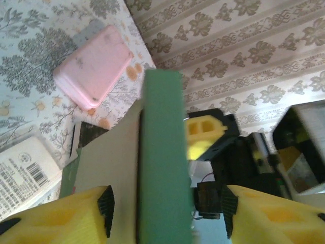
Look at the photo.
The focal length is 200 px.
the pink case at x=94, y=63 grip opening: 89 mm
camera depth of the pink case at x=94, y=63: 364 mm
